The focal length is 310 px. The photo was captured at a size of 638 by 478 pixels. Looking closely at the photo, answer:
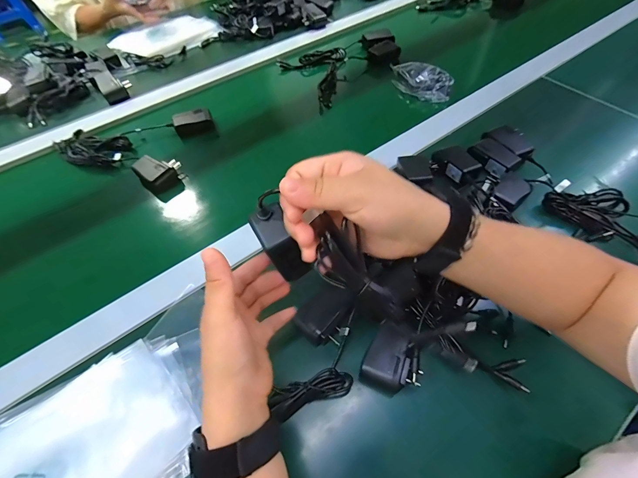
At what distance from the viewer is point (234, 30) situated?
2.644 ft

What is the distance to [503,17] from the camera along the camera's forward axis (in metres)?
0.964

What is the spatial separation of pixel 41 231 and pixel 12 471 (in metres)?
0.850

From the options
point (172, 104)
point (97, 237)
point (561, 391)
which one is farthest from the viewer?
point (97, 237)

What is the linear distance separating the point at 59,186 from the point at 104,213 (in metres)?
0.139

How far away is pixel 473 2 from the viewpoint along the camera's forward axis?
2.988ft

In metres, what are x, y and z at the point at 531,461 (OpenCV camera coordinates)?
(0.208, 0.218, 0.305)

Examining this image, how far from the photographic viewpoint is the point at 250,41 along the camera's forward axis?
803 mm

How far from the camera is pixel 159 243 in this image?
3.727 ft

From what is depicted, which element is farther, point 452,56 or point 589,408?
point 452,56

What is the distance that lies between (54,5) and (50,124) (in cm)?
54.5

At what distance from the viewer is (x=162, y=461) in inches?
11.86

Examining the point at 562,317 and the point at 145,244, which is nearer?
the point at 562,317

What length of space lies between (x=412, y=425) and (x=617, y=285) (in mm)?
241

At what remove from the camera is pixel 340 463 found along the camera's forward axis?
33.6cm

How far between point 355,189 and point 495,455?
323mm

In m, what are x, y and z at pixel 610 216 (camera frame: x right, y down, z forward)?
(0.410, -0.032, 0.438)

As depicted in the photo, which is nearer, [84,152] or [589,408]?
[589,408]

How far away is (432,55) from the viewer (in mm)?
1066

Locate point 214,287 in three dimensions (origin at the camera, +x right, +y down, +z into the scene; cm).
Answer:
(-7.3, 3.4, 21.8)

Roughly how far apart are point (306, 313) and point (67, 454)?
268mm

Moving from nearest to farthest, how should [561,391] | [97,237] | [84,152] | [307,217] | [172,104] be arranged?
1. [307,217]
2. [561,391]
3. [84,152]
4. [172,104]
5. [97,237]

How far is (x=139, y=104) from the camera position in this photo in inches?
27.19
